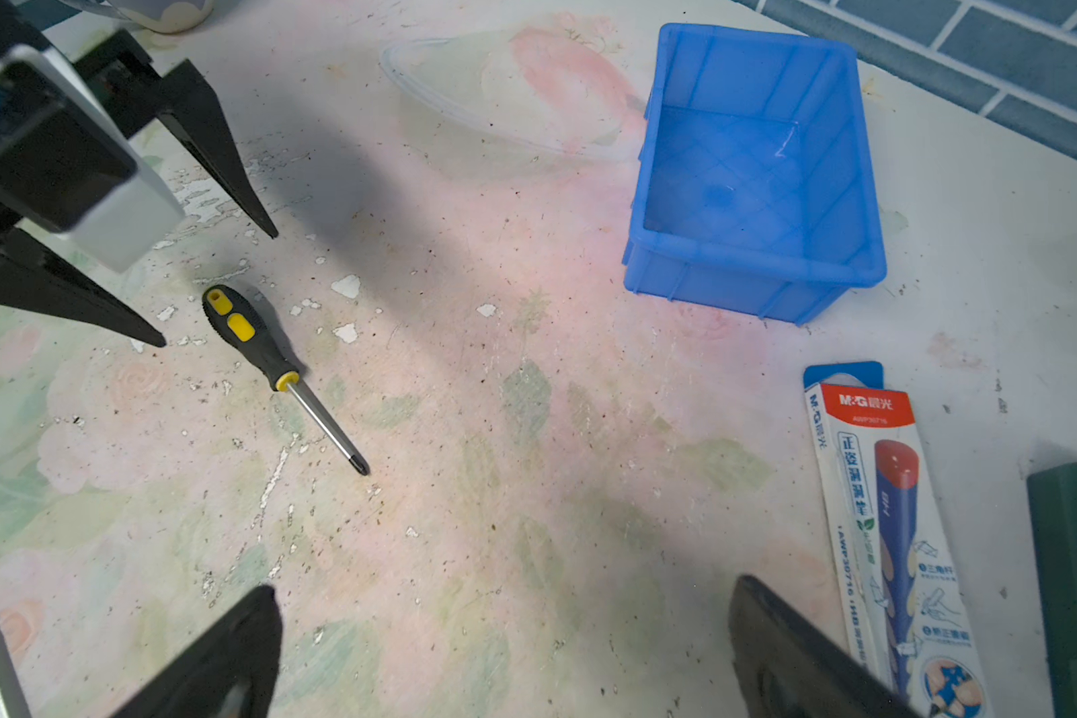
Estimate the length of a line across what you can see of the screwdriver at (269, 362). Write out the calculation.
Actual size ≈ 12.9 cm
Opposite edges: (209, 287), (334, 443)
Apparent size = √((334 - 209)² + (443 - 287)²) = 200 px
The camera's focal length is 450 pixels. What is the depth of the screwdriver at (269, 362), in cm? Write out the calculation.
Depth = focal length · actual size / apparent size = 450 · 12.9 / 200 = 29.0 cm
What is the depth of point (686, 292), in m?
0.296
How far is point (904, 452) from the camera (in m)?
0.246
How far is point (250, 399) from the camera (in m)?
0.287
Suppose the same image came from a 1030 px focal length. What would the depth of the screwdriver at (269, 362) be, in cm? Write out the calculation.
Depth = focal length · actual size / apparent size = 1030 · 12.9 / 200 = 66.4 cm
